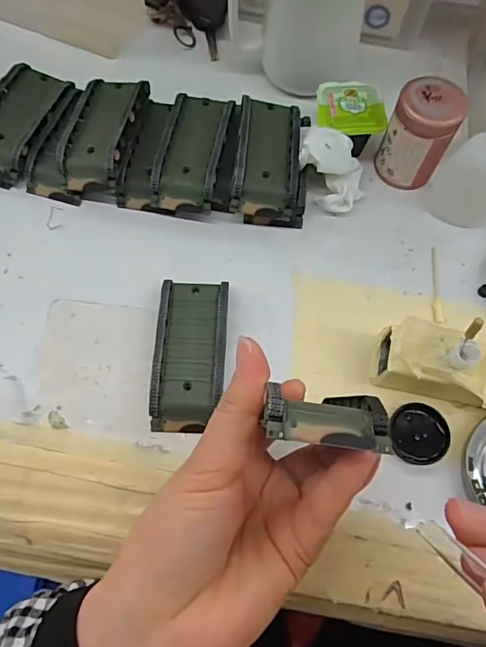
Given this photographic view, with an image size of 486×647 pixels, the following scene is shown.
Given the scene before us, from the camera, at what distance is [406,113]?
0.309 meters

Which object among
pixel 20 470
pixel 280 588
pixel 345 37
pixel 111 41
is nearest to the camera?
pixel 280 588

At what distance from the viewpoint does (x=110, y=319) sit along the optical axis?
315 mm

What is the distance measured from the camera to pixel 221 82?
15.56 inches

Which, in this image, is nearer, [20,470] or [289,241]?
[20,470]

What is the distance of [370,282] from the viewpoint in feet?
1.082

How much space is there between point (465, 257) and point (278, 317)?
5.68 inches

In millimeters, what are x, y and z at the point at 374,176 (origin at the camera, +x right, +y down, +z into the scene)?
(101, -114, 363)

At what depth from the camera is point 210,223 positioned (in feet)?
1.132

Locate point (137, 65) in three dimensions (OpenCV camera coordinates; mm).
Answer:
(-89, -218, 398)

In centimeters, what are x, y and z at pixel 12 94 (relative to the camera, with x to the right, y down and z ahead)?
(-17.8, -17.7, 36.3)

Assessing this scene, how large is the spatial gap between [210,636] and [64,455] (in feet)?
0.467

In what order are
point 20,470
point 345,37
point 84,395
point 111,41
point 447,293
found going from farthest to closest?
point 111,41, point 345,37, point 447,293, point 84,395, point 20,470

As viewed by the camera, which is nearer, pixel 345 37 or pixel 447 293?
pixel 447 293

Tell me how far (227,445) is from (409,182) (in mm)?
261

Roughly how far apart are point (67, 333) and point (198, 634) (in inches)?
7.90

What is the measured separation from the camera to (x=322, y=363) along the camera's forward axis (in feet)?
0.991

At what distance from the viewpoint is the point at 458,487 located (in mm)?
277

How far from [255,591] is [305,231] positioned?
0.238 meters

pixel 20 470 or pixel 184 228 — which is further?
pixel 184 228

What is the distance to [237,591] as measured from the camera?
18.4 centimetres

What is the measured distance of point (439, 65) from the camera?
411 millimetres

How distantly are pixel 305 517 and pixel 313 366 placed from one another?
0.122 metres
